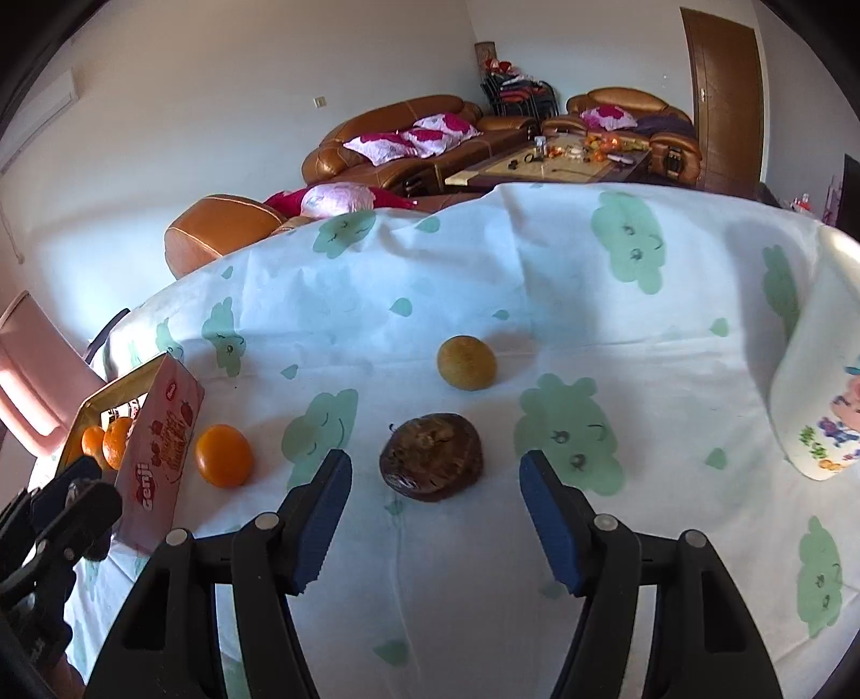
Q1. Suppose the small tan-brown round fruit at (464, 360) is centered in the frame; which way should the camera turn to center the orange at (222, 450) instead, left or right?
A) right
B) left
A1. B)

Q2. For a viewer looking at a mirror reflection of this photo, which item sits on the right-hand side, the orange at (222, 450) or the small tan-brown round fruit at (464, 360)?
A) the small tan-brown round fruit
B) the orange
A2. B)

